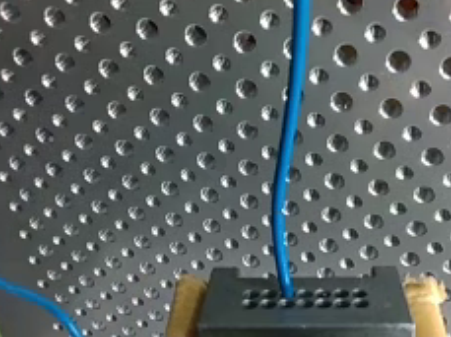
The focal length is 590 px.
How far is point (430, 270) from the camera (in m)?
0.289
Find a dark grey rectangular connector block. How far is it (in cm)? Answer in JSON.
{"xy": [345, 322], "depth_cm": 11.1}
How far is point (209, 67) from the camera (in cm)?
24.3
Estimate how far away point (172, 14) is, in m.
0.232
